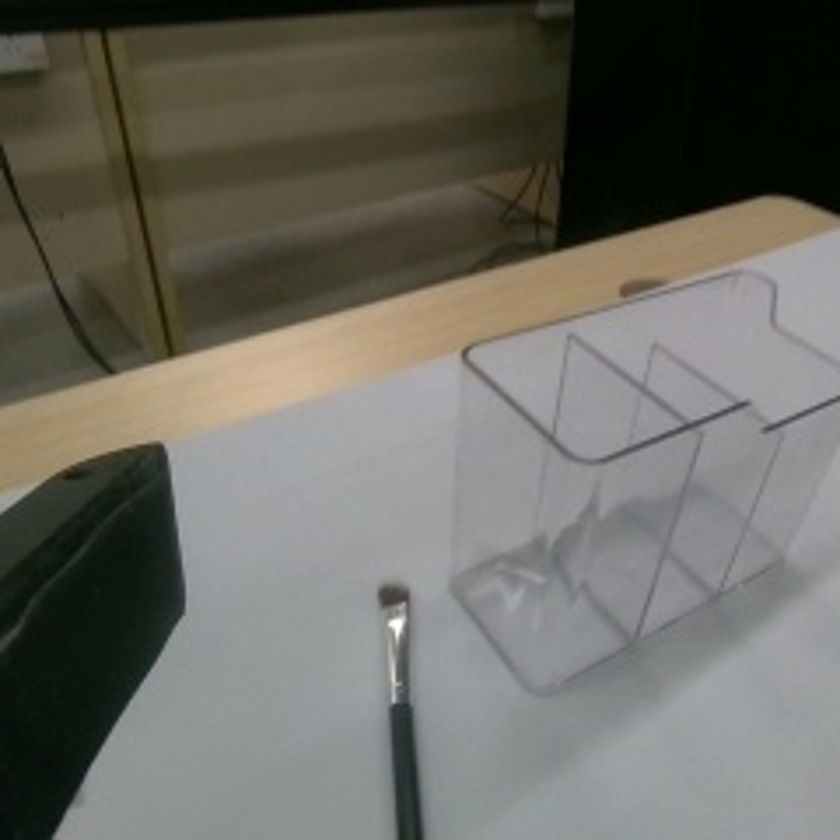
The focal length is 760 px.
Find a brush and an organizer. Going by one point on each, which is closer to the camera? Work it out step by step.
Brush: pixel (400, 719), depth: about 23.3 cm
Organizer: pixel (656, 474), depth: about 20.2 cm
Compare the depths: 20.2 < 23.3
Answer: organizer
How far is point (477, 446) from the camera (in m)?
0.23
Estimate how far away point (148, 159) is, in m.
1.31
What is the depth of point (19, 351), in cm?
147.5
